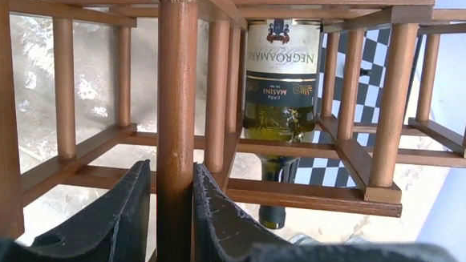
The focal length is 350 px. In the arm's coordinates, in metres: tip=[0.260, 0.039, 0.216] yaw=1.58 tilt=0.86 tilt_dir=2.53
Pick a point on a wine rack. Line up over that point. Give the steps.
Wine rack: pixel (176, 74)
Going straight down, the gripper lands at: (51, 102)
Gap right in the image ≈ -0.017 m, after correcting for the viewing angle (in raw pixels, the point is right of the landing spot)
Gap up in the image ≈ 0.042 m
Image right, in the arm's axes = (cos(yaw), sin(yaw)) = (cos(1.58), sin(1.58)) = (-0.009, 1.000)
Image up, in the arm's axes = (-sin(yaw), cos(yaw)) = (-1.000, -0.009)
Move = gap right × image right + gap up × image up = -0.017 × (-0.009, 1.000) + 0.042 × (-1.000, -0.009) = (-0.042, -0.017) m
Goal = tip + move = (0.260, 0.039) + (-0.042, -0.017) = (0.218, 0.022) m
Distance to move = √((-0.042)² + (-0.017)²) = 0.045 m
Lined up already (within 0.02 m)? 0.045 ≥ 0.02, so no
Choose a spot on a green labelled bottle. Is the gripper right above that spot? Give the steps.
Green labelled bottle: pixel (281, 82)
Going straight down, the gripper lands at: (51, 102)
Gap right in the image ≈ 0.185 m
Gap up in the image ≈ 0.019 m
Image right, in the arm's axes = (cos(yaw), sin(yaw)) = (cos(1.58), sin(1.58)) = (-0.009, 1.000)
Image up, in the arm's axes = (-sin(yaw), cos(yaw)) = (-1.000, -0.009)
Move = gap right × image right + gap up × image up = 0.185 × (-0.009, 1.000) + 0.019 × (-1.000, -0.009) = (-0.021, 0.185) m
Goal = tip + move = (0.260, 0.039) + (-0.021, 0.185) = (0.239, 0.224) m
Distance to move = √((-0.021)² + 0.185²) = 0.186 m
Lined up (within 0.02 m)? 0.186 ≥ 0.02, so no
